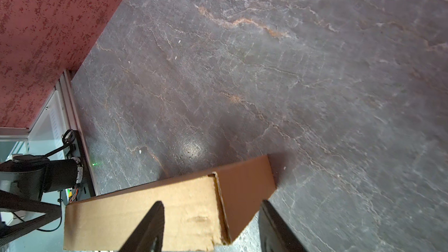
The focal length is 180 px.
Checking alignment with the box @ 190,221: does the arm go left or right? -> Left
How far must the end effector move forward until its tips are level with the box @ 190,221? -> 0.6 in
